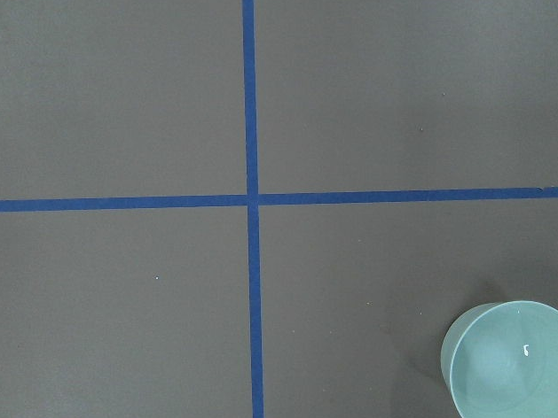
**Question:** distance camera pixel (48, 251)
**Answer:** 36.6 cm

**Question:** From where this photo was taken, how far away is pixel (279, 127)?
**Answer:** 37.5 cm

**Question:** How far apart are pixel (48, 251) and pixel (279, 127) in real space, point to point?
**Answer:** 23.4 cm

